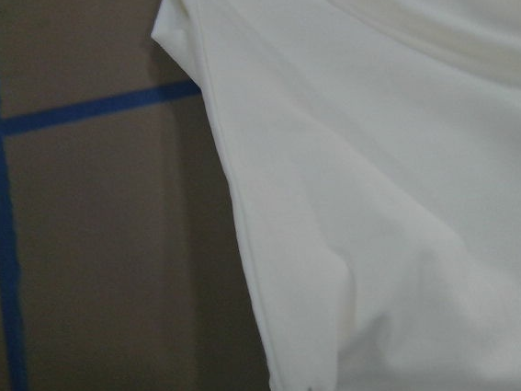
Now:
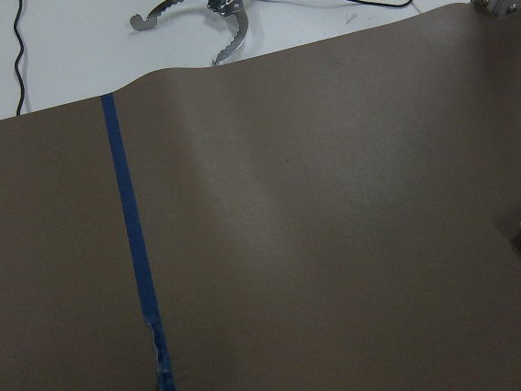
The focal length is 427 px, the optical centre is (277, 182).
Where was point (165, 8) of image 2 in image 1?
out of view
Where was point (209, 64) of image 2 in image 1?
out of view
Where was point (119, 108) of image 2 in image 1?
out of view
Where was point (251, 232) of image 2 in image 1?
out of view
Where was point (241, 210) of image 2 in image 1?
out of view
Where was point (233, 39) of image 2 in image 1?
out of view
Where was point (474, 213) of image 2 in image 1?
out of view
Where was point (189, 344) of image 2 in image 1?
out of view
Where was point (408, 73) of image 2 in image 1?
out of view
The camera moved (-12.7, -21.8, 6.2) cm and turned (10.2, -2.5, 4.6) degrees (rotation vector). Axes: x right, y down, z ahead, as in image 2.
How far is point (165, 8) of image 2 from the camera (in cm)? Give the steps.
Match in image 1: out of view, so can't triangulate
Estimated depth ~ 57.0 cm
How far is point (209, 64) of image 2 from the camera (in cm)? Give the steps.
Match in image 1: out of view, so can't triangulate
Estimated depth ~ 53.5 cm
